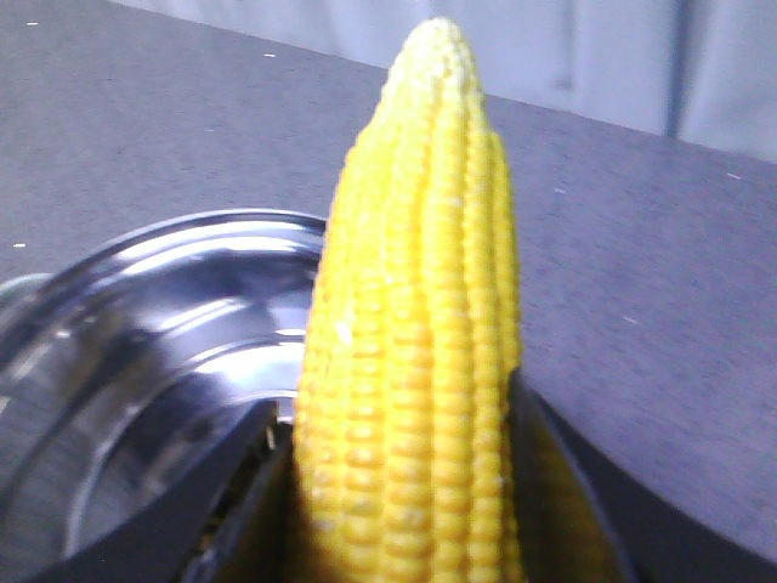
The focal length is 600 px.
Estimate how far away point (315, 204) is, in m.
0.51
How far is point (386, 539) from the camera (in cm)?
8.3
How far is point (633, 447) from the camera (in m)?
0.34
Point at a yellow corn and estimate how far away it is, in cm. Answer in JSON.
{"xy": [403, 470], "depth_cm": 8.7}
